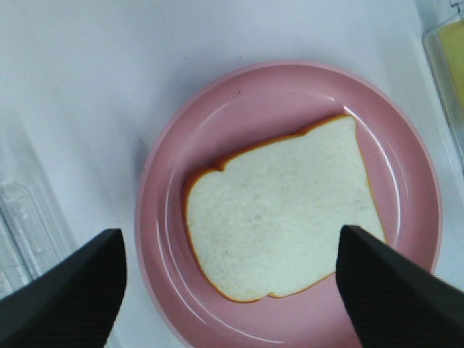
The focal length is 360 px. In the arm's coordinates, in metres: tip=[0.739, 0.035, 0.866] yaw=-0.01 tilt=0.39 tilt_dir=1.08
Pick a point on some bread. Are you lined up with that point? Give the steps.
Bread: at (268, 210)
Where the gripper would land: (194, 203)
Offset right in the image ≈ 0.048 m
Offset up in the image ≈ -0.005 m
Image right, in the arm's axes = (cos(yaw), sin(yaw)) = (cos(-0.01), sin(-0.01)) = (1.000, -0.010)
Image up, in the arm's axes = (-sin(yaw), cos(yaw)) = (0.010, 1.000)
Move = offset right × image right + offset up × image up = 0.048 × (1.000, -0.010) + (-0.005) × (0.010, 1.000) = (0.048, -0.005) m
Target = tip + move = (0.739, 0.035) + (0.048, -0.005) = (0.787, 0.030) m
Distance to move = √(0.048² + (-0.005)²) = 0.048 m
Lined up (within 0.02 m)? 0.048 ≥ 0.02, so no
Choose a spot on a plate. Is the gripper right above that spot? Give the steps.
Plate: at (264, 101)
Where the gripper would land: (194, 203)
Offset right in the image ≈ 0.051 m
Offset up in the image ≈ 0.071 m
Image right, in the arm's axes = (cos(yaw), sin(yaw)) = (cos(-0.01), sin(-0.01)) = (1.000, -0.010)
Image up, in the arm's axes = (-sin(yaw), cos(yaw)) = (0.010, 1.000)
Move = offset right × image right + offset up × image up = 0.051 × (1.000, -0.010) + 0.071 × (0.010, 1.000) = (0.052, 0.070) m
Target = tip + move = (0.739, 0.035) + (0.052, 0.070) = (0.791, 0.105) m
Distance to move = √(0.052² + 0.070²) = 0.087 m
Lined up (within 0.02 m)? 0.087 ≥ 0.02, so no
